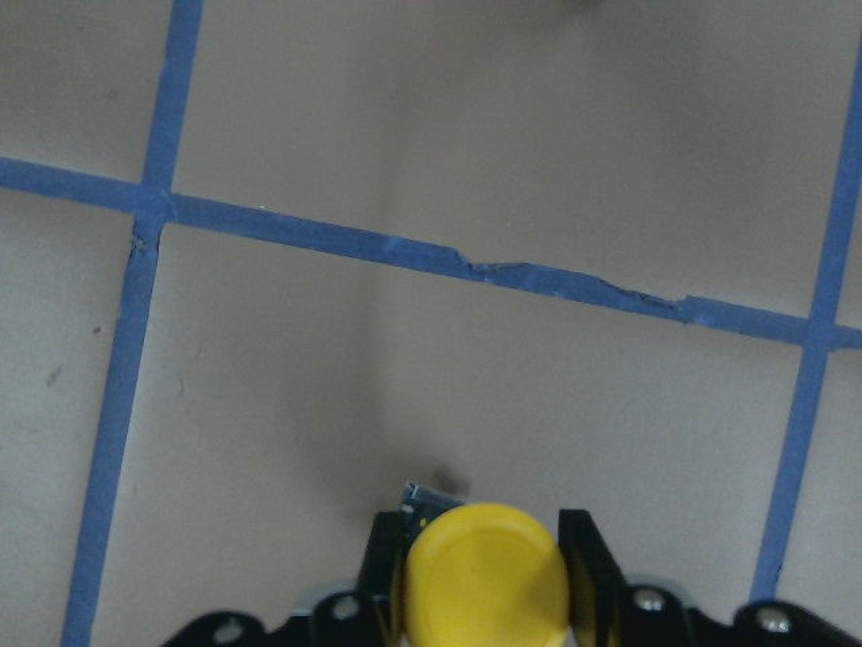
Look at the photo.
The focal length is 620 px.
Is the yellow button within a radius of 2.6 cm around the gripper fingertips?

Yes.

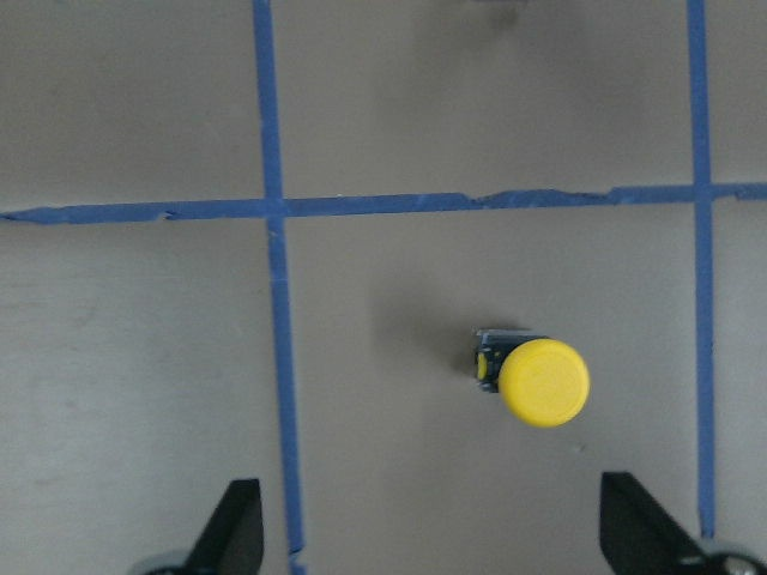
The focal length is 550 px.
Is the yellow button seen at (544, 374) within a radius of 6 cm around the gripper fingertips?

No.

